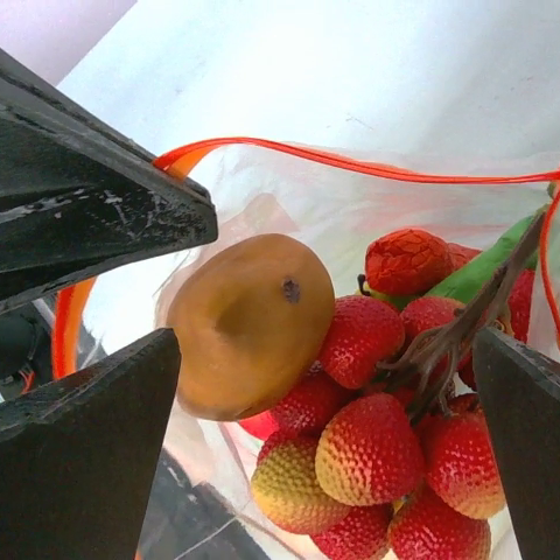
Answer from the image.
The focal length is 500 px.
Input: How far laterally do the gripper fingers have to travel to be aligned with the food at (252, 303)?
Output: left 2.4 centimeters
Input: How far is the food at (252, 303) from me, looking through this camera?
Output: approx. 16.3 centimeters
